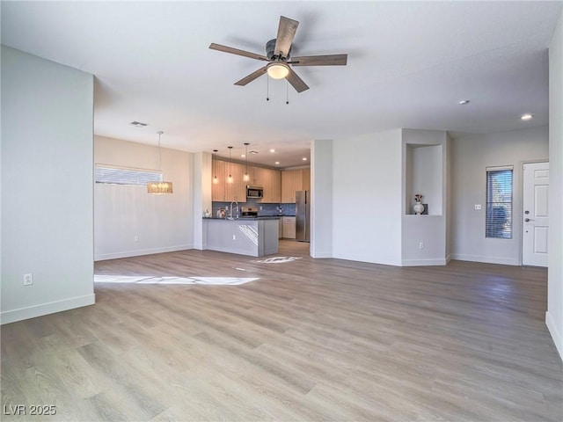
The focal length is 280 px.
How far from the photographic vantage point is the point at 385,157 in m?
5.86

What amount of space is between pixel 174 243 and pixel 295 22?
677 centimetres

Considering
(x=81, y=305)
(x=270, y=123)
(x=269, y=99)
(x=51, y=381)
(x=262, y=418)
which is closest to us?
(x=262, y=418)

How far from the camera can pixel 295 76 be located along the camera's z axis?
2.72m

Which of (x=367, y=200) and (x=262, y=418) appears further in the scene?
(x=367, y=200)

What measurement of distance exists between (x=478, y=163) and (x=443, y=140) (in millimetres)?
1193

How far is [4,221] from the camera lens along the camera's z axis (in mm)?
2771

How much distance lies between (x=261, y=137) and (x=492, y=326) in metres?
5.16

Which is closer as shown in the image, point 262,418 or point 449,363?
point 262,418

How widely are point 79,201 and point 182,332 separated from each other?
2.00 meters

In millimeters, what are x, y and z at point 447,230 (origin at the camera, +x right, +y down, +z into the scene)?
(3609, 431, 6066)

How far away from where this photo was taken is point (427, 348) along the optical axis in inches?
92.4

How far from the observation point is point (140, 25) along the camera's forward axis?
7.95ft

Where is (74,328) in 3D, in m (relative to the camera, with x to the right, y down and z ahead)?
(-2.00, 1.14, 2.70)

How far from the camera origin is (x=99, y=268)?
5355 mm

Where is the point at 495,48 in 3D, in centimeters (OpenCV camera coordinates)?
(211, -160, 275)

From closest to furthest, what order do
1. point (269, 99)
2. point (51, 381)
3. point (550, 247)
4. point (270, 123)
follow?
point (51, 381) → point (550, 247) → point (269, 99) → point (270, 123)

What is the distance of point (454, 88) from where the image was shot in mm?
3660

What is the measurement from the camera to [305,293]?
3.88 meters

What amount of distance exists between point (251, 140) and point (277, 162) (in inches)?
126

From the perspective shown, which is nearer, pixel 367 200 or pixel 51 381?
pixel 51 381

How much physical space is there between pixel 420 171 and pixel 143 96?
554 cm

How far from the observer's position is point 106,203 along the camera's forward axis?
20.5 feet
